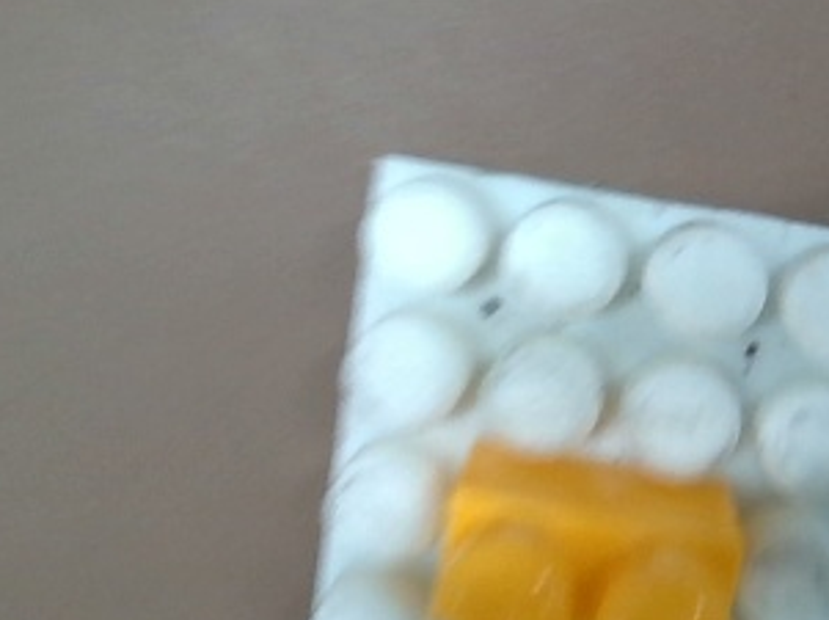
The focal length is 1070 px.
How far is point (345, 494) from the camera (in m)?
0.24
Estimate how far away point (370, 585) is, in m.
0.25
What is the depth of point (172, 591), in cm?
27.4
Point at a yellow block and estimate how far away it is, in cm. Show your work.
Position in the image: (565, 549)
Edges: (444, 543), (732, 592)
Span in the image = √((732 − 444)² + (592 − 543)²) = 292 px
Physical span ≈ 5.9 cm
Depth = focal length × physical span ÷ span in the image = 1070 × 5.9 ÷ 292 = 21.6 cm
